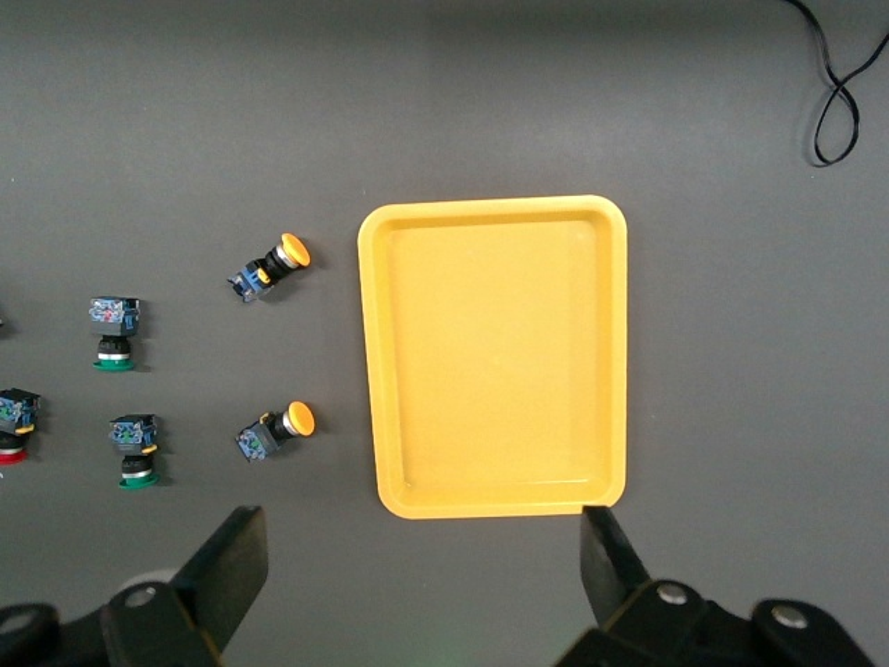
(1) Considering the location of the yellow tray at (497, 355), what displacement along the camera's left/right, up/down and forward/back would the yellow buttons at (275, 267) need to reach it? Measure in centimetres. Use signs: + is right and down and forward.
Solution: [22.9, 9.0, 3.4]
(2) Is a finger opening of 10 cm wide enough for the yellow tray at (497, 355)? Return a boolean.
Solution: False
